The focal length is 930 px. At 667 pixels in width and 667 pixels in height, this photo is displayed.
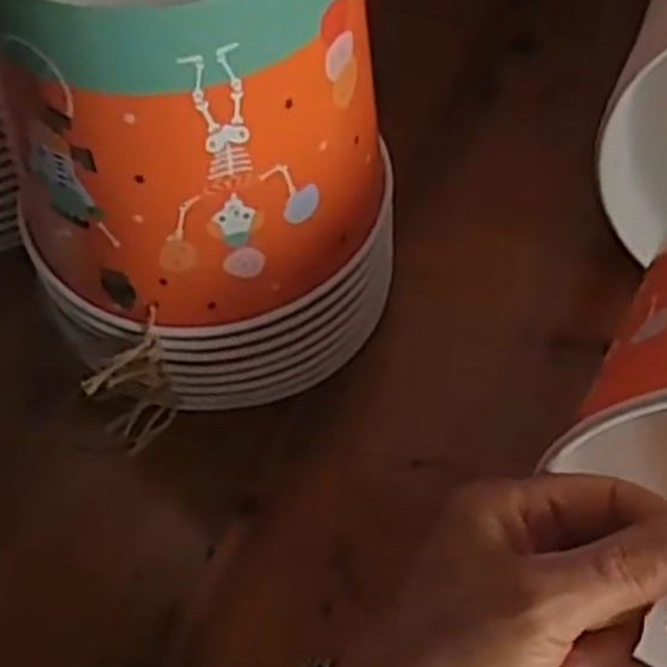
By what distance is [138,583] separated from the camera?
1.225 ft

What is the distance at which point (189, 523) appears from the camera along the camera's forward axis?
388 millimetres

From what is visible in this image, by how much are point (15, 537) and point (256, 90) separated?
0.211 metres

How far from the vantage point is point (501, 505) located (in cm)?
27.4

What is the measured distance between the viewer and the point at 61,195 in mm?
333

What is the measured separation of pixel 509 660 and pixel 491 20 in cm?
42.6

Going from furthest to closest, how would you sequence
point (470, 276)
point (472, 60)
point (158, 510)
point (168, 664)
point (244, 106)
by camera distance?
point (472, 60) > point (470, 276) > point (158, 510) > point (168, 664) > point (244, 106)

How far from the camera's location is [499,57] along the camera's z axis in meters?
0.550

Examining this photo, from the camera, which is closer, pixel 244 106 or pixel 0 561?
pixel 244 106

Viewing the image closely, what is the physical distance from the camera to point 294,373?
16.30 inches

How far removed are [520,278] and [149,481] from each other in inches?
8.03

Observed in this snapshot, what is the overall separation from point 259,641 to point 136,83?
8.31 inches

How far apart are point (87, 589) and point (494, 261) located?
249mm

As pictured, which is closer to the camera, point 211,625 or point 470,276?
point 211,625

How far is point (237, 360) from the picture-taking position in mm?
397

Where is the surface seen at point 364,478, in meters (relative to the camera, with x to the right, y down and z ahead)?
(0.013, 0.062, 0.393)

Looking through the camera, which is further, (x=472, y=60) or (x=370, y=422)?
(x=472, y=60)

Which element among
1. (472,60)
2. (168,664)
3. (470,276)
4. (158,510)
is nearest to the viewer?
(168,664)

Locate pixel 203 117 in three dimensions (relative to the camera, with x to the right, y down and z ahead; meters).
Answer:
(-0.041, -0.068, 0.299)

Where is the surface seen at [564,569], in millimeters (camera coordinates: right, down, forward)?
(64, 65, 253)

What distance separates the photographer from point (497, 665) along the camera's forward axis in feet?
0.802

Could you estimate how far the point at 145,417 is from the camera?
1.305 feet
